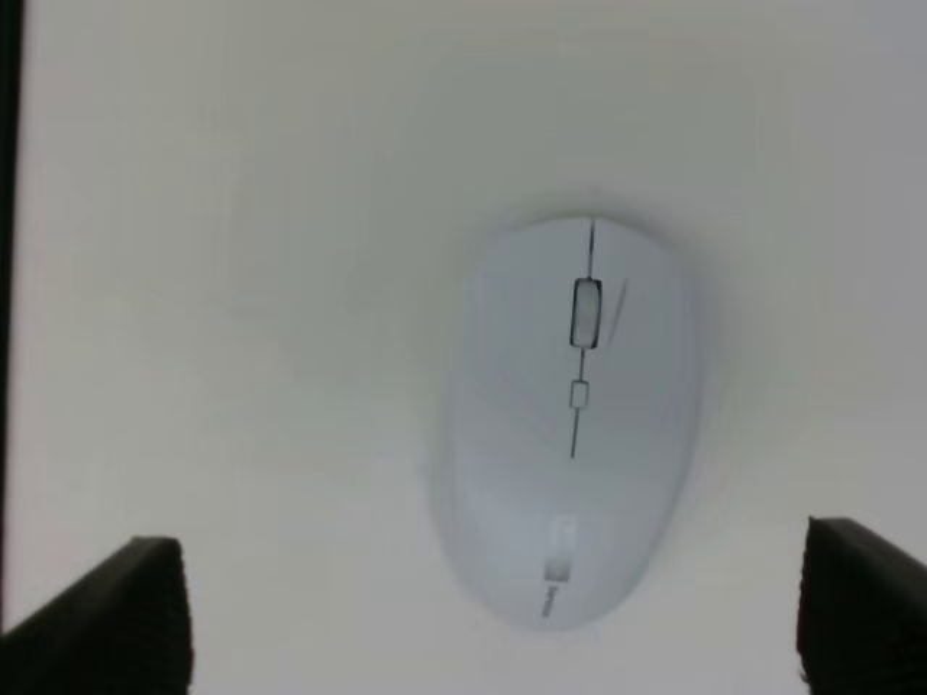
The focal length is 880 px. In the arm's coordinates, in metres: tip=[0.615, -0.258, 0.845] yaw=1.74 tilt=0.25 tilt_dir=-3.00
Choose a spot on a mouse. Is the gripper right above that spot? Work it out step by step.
Mouse: at (571, 417)
Spot straight below the gripper: (459, 406)
Error right in the image ≈ 0.028 m
Error up in the image ≈ -0.001 m
Image right, in the arm's axes = (cos(yaw), sin(yaw)) = (cos(1.74), sin(1.74)) = (-0.168, 0.986)
Image up, in the arm's axes = (-sin(yaw), cos(yaw)) = (-0.986, -0.168)
Move = error right × image right + error up × image up = 0.028 × (-0.168, 0.986) + (-0.001) × (-0.986, -0.168) = (-0.004, 0.028) m
Goal = tip + move = (0.615, -0.258) + (-0.004, 0.028) = (0.611, -0.230) m
Length of the move = √((-0.004)² + 0.028²) = 0.028 m
Lined up (within 0.02 m)? 0.028 ≥ 0.02, so no
